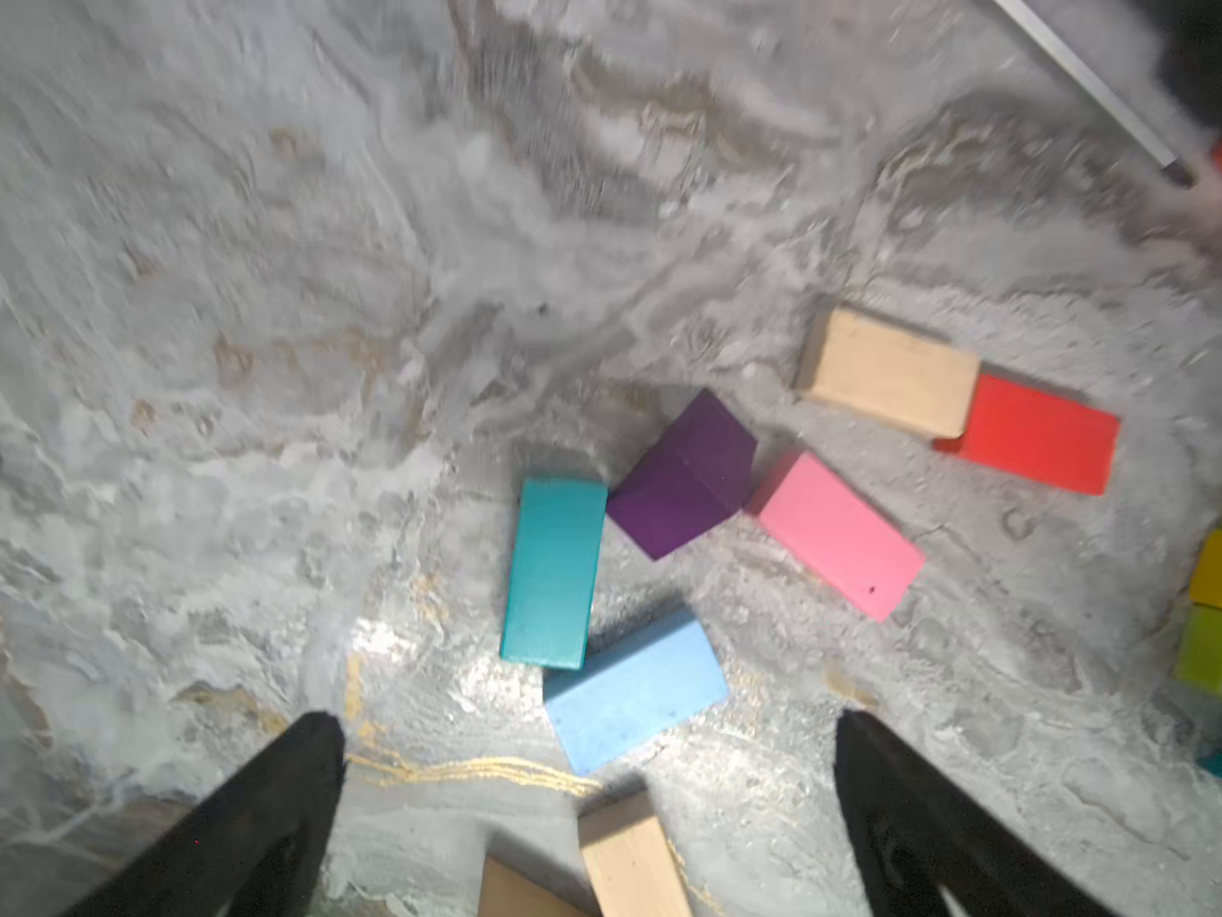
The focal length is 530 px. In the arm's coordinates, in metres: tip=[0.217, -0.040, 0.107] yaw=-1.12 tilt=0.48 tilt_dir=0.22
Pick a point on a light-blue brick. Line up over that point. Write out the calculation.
Light-blue brick: at (634, 688)
Spot straight below the gripper: (560, 602)
Error right in the picture ≈ 0.026 m
Error up in the picture ≈ -0.029 m
Picture right, in the arm's axes = (cos(yaw), sin(yaw)) = (cos(-1.12), sin(-1.12)) = (0.436, -0.900)
Picture up, in the arm's axes = (-sin(yaw), cos(yaw)) = (0.900, 0.436)
Move = error right · picture right + error up · picture up = 0.026 · (0.436, -0.900) + (-0.029) · (0.900, 0.436) = (-0.015, -0.036) m
Target = tip + move = (0.217, -0.040) + (-0.015, -0.036) = (0.202, -0.076) m
Length of the move = √((-0.015)² + (-0.036)²) = 0.039 m
Already lined up (within 0.02 m)? 0.039 ≥ 0.02, so no
